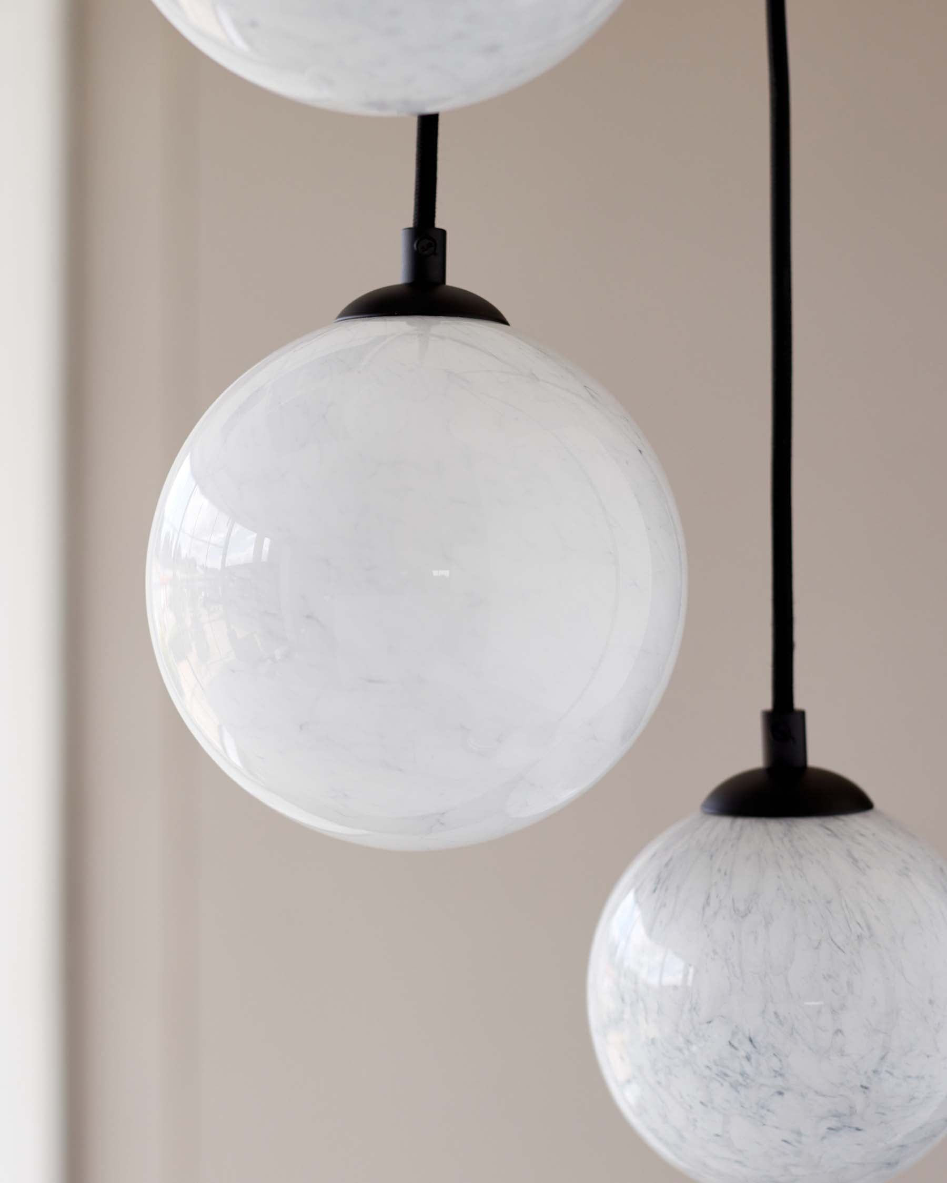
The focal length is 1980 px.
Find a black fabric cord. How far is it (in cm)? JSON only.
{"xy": [425, 173], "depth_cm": 66.0}
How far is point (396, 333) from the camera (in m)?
0.610
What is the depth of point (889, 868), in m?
0.728
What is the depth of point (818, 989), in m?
0.706
